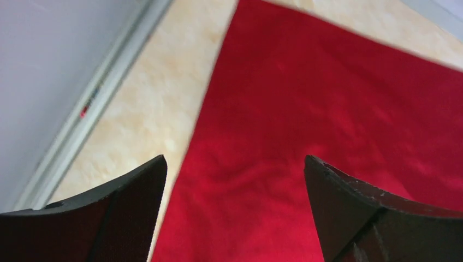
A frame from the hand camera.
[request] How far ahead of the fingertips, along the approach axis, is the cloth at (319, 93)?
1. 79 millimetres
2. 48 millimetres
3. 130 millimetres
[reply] 3. 130 millimetres
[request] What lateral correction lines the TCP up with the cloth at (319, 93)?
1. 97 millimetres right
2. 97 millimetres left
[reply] 1. 97 millimetres right
